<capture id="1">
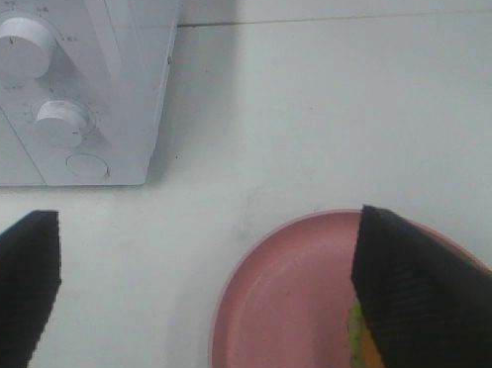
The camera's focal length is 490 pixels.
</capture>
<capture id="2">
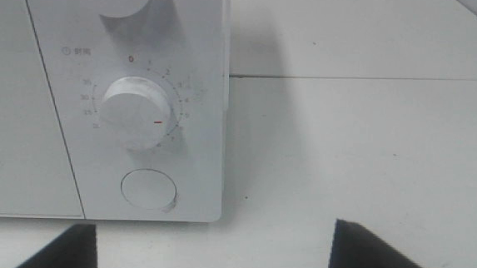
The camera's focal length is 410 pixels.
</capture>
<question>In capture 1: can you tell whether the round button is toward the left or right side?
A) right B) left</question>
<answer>B</answer>
